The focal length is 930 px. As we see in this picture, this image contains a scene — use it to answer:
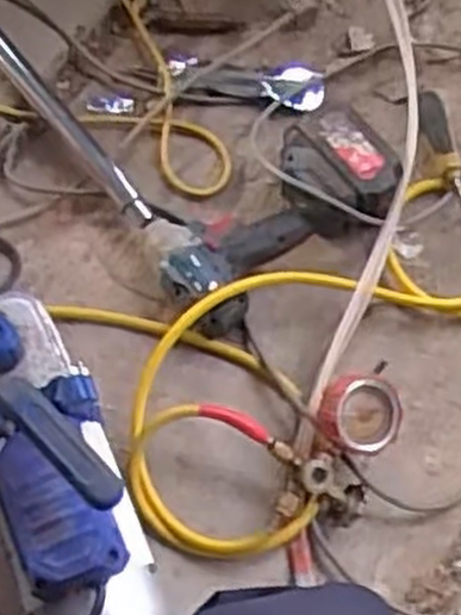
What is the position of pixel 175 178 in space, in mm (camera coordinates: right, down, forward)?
(-60, -140, 1011)

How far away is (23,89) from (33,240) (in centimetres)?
17.2

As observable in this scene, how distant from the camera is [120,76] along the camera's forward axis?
3.444 feet

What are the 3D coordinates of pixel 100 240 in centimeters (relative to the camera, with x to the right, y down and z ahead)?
(-13.8, -7.2, 98.3)

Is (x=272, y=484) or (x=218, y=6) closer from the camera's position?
(x=272, y=484)

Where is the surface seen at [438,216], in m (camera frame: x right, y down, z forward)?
(0.220, -0.096, 1.010)

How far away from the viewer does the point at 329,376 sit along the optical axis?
931 mm

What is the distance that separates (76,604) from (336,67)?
2.211ft

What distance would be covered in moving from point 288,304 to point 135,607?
0.36 metres

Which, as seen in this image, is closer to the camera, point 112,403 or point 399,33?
point 112,403

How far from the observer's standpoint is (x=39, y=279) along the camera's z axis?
0.97 metres

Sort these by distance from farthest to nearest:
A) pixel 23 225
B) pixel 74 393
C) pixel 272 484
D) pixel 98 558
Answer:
pixel 23 225 → pixel 272 484 → pixel 74 393 → pixel 98 558

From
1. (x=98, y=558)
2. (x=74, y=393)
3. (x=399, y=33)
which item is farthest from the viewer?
(x=399, y=33)

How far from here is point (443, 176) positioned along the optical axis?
1.02m

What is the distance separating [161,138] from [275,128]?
0.420 ft

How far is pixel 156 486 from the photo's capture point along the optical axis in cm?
89.3

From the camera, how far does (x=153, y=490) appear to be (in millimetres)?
871

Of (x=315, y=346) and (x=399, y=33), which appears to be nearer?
(x=315, y=346)

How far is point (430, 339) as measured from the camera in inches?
37.96

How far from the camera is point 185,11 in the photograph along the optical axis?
1.10 meters

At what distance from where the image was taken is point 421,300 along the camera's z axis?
96.5 cm

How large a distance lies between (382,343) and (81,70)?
1.486 ft

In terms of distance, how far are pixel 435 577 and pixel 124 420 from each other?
1.077 ft
